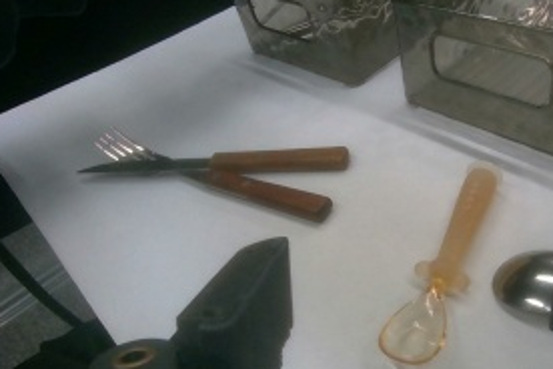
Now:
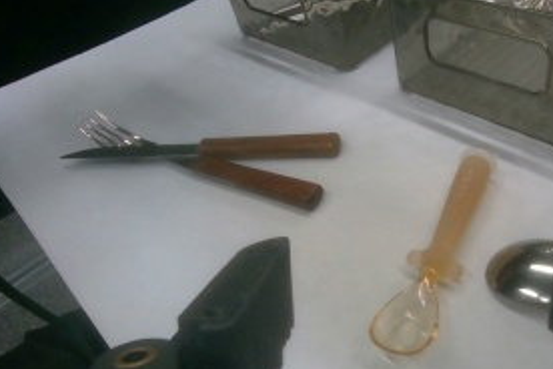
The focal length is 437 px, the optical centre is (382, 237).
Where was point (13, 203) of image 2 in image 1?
[30, 215]
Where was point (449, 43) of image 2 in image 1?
[455, 58]
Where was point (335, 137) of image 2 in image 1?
[344, 151]
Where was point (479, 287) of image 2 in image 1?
[486, 298]
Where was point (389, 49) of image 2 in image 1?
[396, 64]
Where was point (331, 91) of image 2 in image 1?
[339, 105]
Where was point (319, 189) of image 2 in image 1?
[328, 202]
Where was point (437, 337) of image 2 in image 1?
[445, 347]
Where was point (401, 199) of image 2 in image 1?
[409, 211]
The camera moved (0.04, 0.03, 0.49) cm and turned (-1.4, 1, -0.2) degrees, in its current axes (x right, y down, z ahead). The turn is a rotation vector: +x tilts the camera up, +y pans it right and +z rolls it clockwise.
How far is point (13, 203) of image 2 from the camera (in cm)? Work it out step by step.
Same point in image 1: (30, 215)
Lens distortion: small
Without the rotation = (30, 215) rotated by (1.4, -1, 0.2) degrees = (17, 203)
Disparity in x = 17 - 13 = 4 px, too small to triangulate
Estimated depth: about 29.9 cm
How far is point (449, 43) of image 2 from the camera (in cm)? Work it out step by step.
Same point in image 1: (455, 58)
Lens distortion: small
Without the rotation = (455, 58) rotated by (1.4, -1, 0.2) degrees = (449, 46)
Disparity in y = 46 - 43 = 3 px, too small to triangulate
Estimated depth: about 26.1 cm
